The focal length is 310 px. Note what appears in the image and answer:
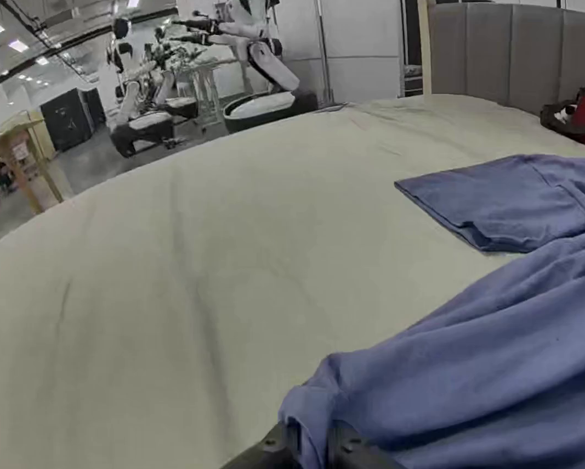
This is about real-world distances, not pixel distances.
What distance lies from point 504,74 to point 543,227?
778 millimetres

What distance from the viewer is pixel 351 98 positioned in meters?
2.920

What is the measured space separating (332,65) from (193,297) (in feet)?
10.677

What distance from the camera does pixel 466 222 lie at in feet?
0.882

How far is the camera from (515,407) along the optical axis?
0.343 feet

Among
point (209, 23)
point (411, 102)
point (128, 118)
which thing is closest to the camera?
point (411, 102)

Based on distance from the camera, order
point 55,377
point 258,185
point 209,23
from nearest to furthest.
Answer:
point 55,377 < point 258,185 < point 209,23

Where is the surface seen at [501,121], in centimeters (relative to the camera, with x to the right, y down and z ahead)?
(50.4, -30.3, 63.2)

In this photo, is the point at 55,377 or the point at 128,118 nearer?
the point at 55,377

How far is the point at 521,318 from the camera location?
0.131 metres

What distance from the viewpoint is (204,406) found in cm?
15.3

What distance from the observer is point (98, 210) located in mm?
489

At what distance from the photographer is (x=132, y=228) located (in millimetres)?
385

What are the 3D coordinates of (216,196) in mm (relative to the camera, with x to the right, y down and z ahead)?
(-103, -53, 415)

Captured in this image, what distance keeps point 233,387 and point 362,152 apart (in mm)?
418

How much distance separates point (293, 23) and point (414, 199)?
3645 millimetres

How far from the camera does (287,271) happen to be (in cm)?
25.0

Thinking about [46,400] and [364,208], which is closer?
[46,400]

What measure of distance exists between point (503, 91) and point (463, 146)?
523mm

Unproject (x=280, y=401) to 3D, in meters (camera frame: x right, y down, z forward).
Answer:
(-0.007, 0.089, 0.151)

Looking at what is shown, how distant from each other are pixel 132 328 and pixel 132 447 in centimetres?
10.3

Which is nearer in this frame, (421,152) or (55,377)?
(55,377)

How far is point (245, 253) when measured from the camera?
0.282 m
